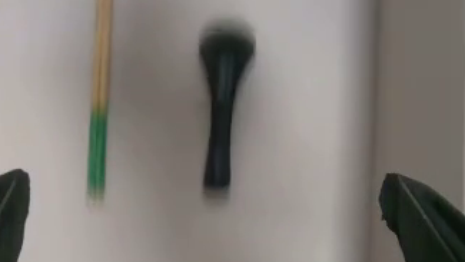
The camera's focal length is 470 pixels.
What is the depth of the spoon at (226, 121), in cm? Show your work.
Real size: about 14.3 cm
Endpoints: (226, 25), (226, 188)
Size in the image = 188 - 25 = 163 px
Distance from the camera = focal length * real size / size in the image = 470 * 14.3 / 163 = 41.2 cm
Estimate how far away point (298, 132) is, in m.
0.399
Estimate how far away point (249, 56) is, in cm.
39.9
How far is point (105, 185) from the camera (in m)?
0.398
